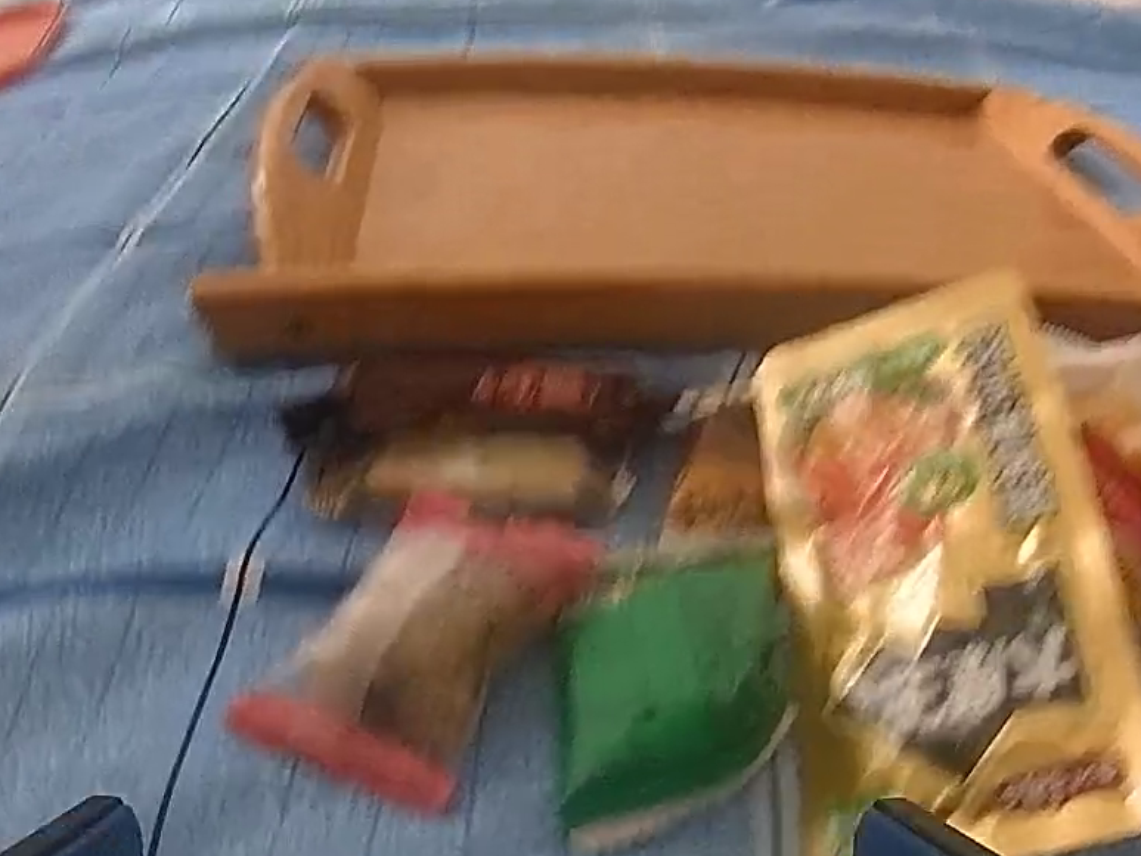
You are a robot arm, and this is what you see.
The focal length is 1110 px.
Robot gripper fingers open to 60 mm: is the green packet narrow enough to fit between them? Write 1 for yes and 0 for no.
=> 1
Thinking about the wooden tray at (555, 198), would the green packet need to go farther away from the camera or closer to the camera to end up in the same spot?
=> Farther
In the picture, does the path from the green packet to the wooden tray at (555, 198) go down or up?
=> Up
